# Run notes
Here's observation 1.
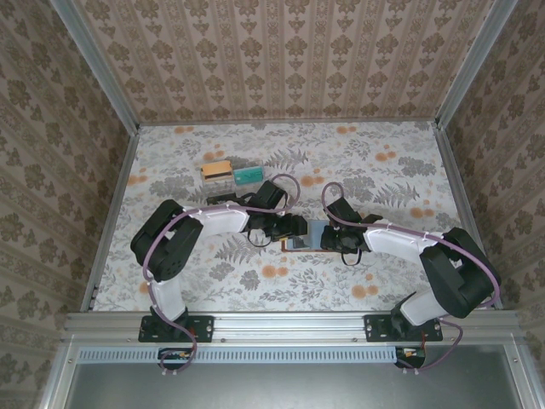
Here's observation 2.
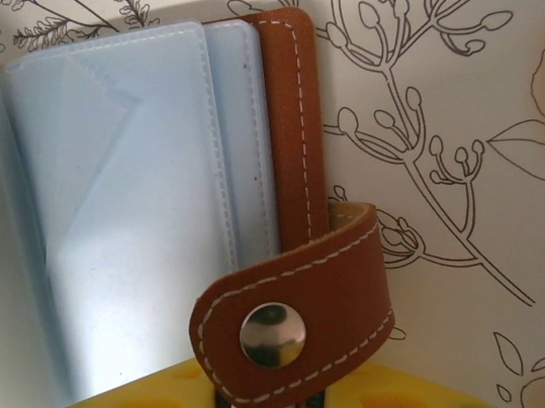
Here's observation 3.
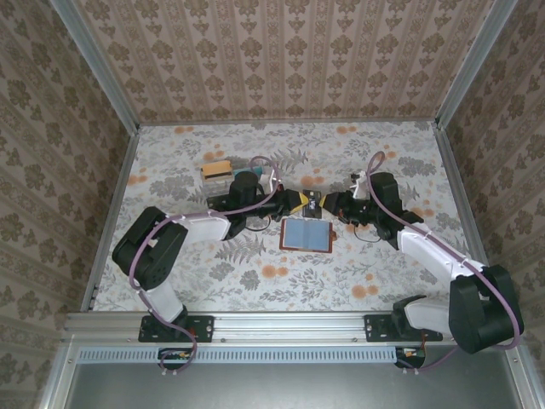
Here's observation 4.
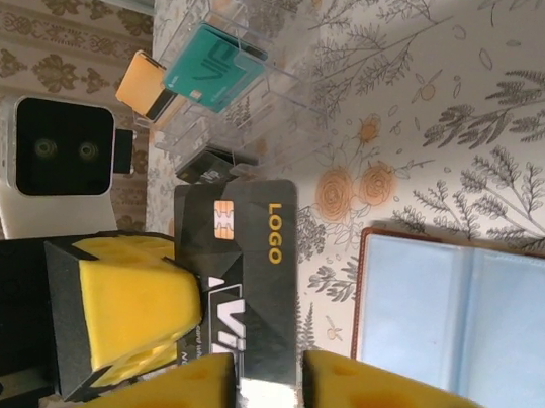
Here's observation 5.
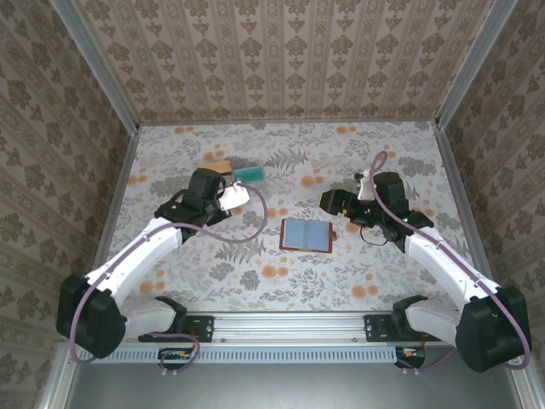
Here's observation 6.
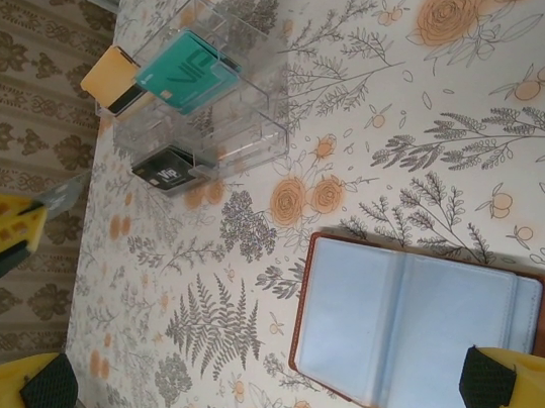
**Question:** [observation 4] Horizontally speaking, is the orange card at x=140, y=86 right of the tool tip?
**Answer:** No

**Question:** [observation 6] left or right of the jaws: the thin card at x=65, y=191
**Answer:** Left

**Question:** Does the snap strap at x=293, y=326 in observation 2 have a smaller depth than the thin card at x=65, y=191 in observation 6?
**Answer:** Yes

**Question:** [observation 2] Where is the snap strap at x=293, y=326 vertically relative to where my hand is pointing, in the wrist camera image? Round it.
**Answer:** Up 3 centimetres

